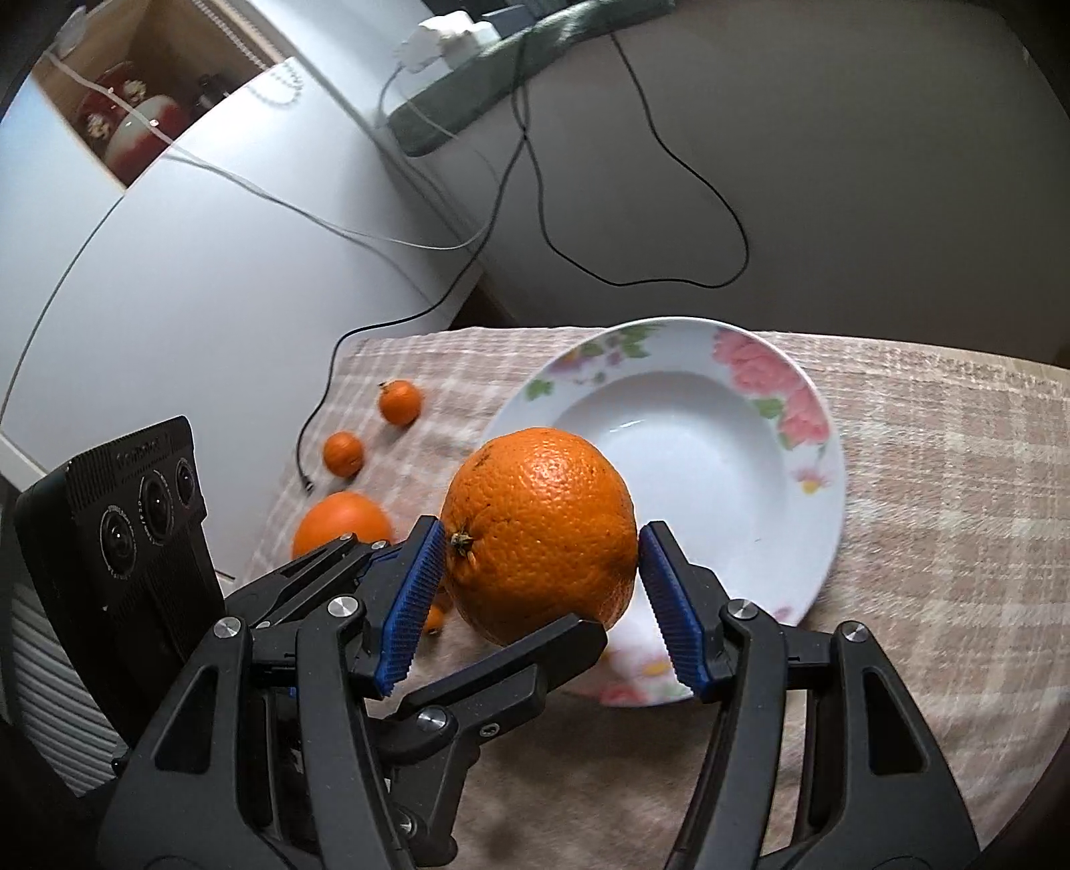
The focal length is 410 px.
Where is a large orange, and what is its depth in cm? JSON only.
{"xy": [536, 512], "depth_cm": 10.0}
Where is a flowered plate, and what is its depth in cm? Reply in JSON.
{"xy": [722, 442], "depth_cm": 17.5}
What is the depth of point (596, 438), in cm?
21.7
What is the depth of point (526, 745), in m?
0.151
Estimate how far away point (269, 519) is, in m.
0.390
